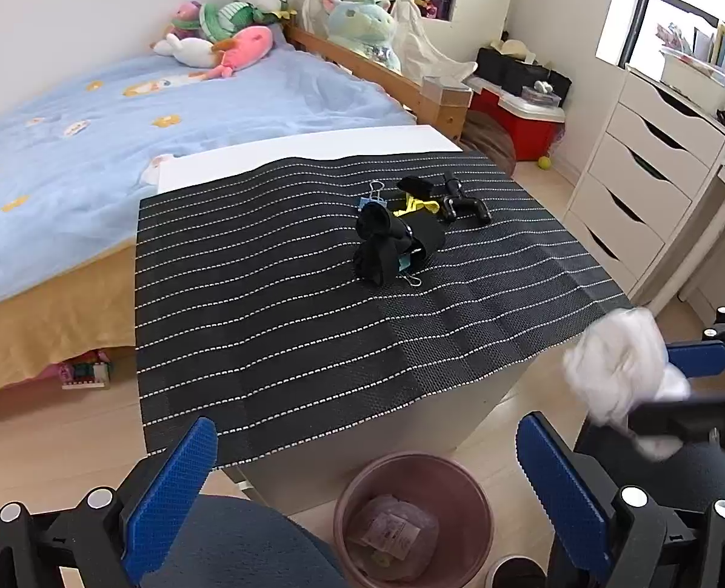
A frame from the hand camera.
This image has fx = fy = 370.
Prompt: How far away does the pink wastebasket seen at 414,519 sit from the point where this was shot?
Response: It's roughly 55.2 centimetres from the lens.

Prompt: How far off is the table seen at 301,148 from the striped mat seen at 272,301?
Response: About 25.2 centimetres.

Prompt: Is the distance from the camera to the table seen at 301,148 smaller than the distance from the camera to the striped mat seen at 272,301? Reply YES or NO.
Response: NO

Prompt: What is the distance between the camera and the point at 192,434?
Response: Its depth is about 9.1 centimetres.

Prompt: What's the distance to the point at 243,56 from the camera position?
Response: Roughly 94.8 centimetres from the viewpoint.

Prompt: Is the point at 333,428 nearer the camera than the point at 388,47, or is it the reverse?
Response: That would be the point at 333,428.

